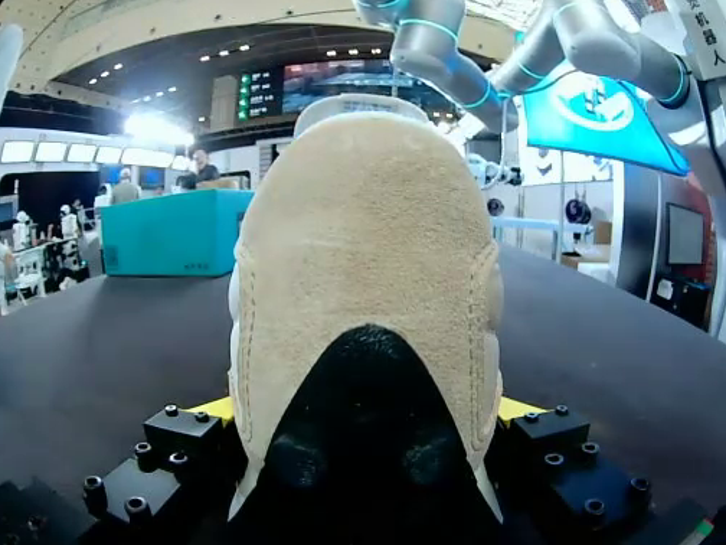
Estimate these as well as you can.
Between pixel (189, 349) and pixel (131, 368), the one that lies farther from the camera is pixel (189, 349).
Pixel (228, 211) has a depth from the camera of 47.0 cm.
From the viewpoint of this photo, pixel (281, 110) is 572.4 cm away.
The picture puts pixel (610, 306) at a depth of 29.1 cm.
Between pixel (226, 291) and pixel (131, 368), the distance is 20.5 cm.
